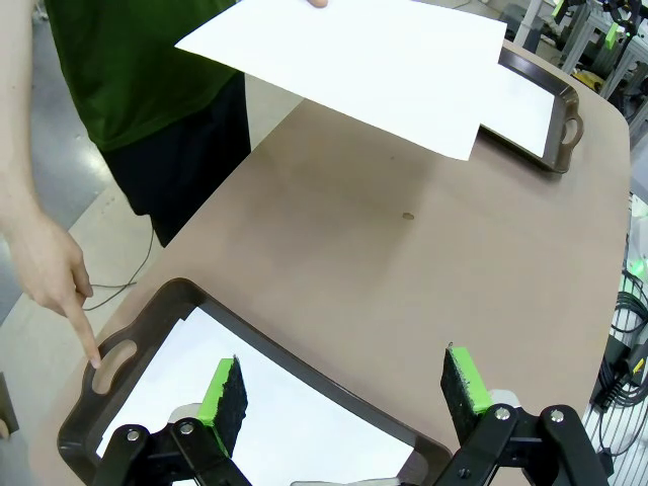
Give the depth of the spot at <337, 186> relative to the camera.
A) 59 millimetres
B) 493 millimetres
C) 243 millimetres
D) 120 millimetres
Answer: B
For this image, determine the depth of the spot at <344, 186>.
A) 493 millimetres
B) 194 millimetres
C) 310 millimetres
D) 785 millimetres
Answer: A
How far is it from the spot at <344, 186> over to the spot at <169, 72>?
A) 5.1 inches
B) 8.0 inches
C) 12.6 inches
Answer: C
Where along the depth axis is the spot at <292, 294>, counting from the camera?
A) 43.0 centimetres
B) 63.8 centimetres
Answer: A
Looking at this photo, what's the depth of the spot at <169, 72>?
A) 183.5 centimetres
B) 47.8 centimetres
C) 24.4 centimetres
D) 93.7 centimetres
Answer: B
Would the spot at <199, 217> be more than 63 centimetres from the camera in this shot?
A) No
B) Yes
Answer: A
